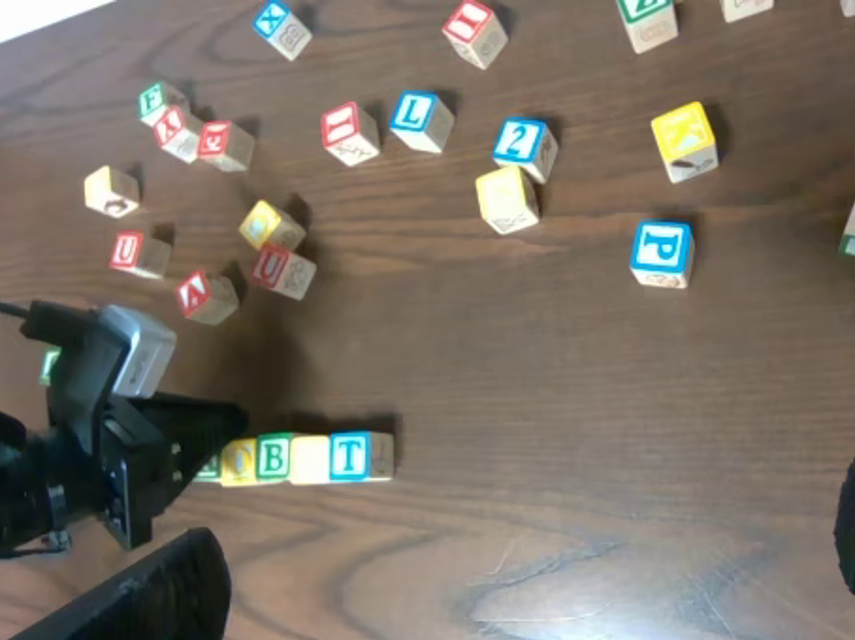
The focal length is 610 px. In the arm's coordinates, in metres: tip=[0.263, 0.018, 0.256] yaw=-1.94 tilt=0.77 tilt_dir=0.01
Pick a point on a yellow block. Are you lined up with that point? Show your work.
Yellow block: at (684, 138)
Where the gripper would land if lowered vertically: (684, 525)
Error right in the picture: about 0.019 m
Error up in the picture: about 0.214 m
Picture right, in the arm's axes = (cos(yaw), sin(yaw)) = (cos(-1.94), sin(-1.94)) = (-0.361, -0.933)
Picture up, in the arm's axes = (-sin(yaw), cos(yaw)) = (0.933, -0.361)
Move = error right * picture right + error up * picture up = 0.019 * (-0.361, -0.933) + 0.214 * (0.933, -0.361) = (0.193, -0.095) m
Goal = tip + move = (0.263, 0.018) + (0.193, -0.095) = (0.456, -0.077) m
Length of the move = sqrt(0.193^2 + (-0.095)^2) = 0.215 m
Lined up (within 0.02 m)? 0.215 >= 0.02, so no
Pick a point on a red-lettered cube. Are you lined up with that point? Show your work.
Red-lettered cube: at (283, 273)
Where the gripper would land if lowered vertically: (684, 525)
Error right in the picture: about -0.266 m
Error up in the picture: about 0.172 m
Picture right, in the arm's axes = (cos(yaw), sin(yaw)) = (cos(-1.94), sin(-1.94)) = (-0.361, -0.933)
Picture up, in the arm's axes = (-sin(yaw), cos(yaw)) = (0.933, -0.361)
Move = error right * picture right + error up * picture up = -0.266 * (-0.361, -0.933) + 0.172 * (0.933, -0.361) = (0.257, 0.186) m
Goal = tip + move = (0.263, 0.018) + (0.257, 0.186) = (0.520, 0.204) m
Length of the move = sqrt(0.257^2 + 0.186^2) = 0.317 m
Lined up (within 0.02 m)? 0.317 >= 0.02, so no
